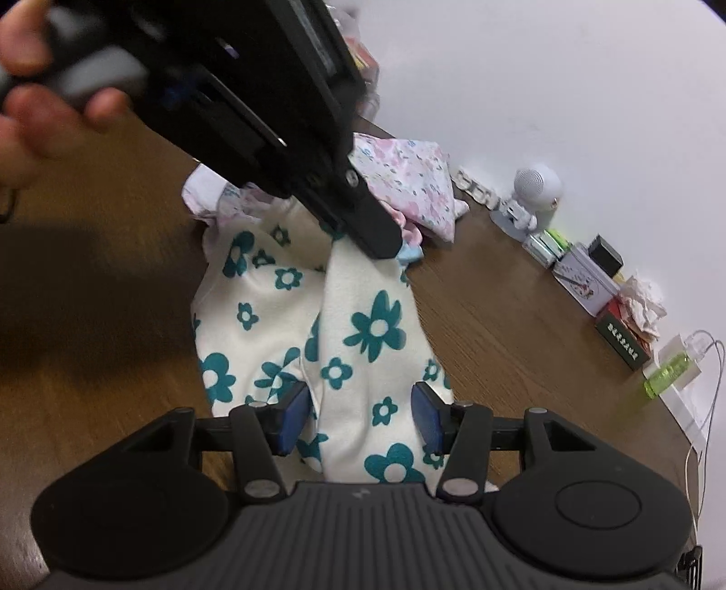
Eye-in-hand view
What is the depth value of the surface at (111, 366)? 0.149 meters
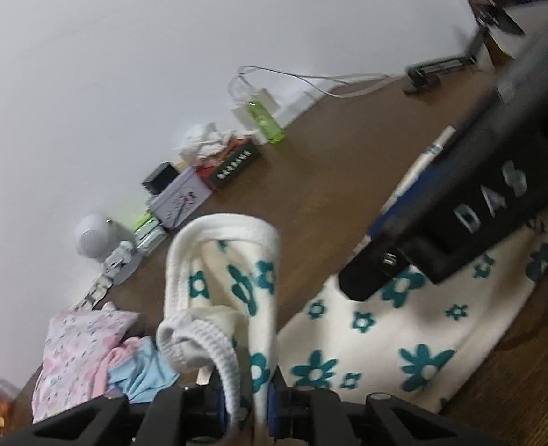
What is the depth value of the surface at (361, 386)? 0.173 meters
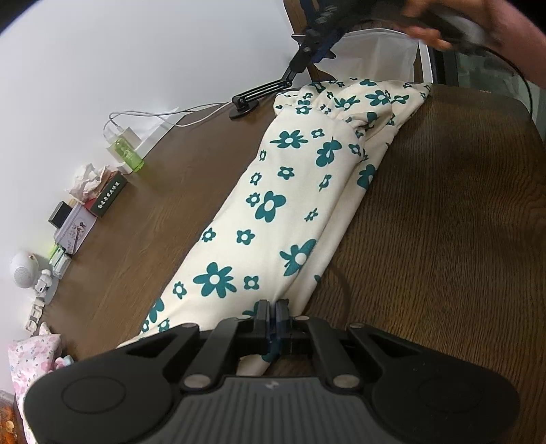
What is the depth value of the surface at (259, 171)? 0.209 meters
